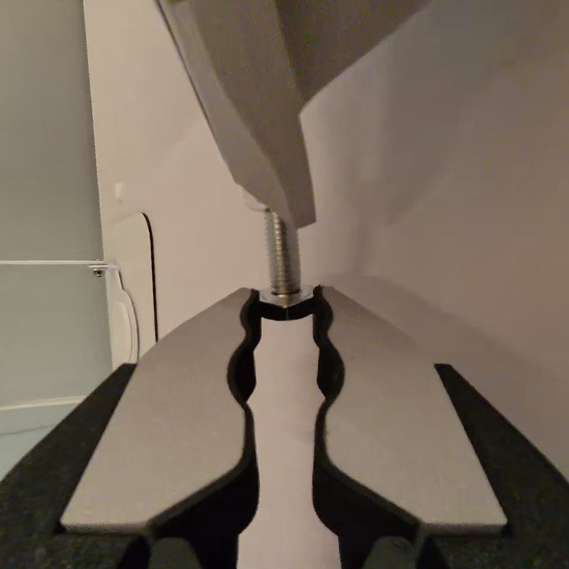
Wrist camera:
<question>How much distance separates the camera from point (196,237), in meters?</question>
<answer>Maybe 0.285 meters.</answer>
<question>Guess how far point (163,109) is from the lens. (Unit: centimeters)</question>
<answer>The depth is 32.5 centimeters.</answer>
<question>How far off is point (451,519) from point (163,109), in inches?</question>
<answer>I'd say 13.0 inches.</answer>
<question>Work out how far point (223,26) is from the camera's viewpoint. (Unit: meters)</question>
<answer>Its depth is about 0.068 meters.</answer>
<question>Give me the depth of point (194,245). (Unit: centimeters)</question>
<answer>Close to 28.8 centimeters.</answer>
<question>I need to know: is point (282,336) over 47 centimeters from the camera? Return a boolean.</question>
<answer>false</answer>
